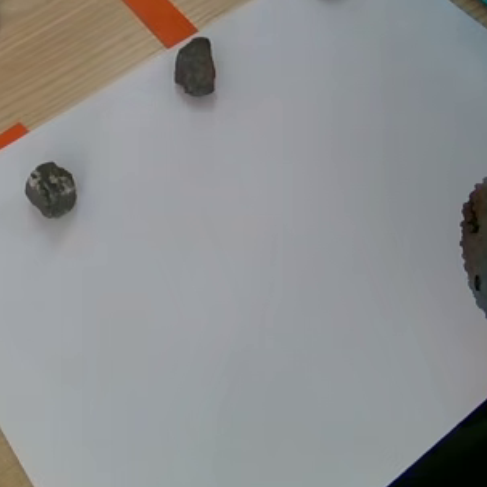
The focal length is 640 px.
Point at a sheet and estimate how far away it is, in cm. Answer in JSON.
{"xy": [277, 286], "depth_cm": 26.3}
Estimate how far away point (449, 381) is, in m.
0.244
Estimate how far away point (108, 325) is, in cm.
25.8
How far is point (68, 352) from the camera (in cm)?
25.3
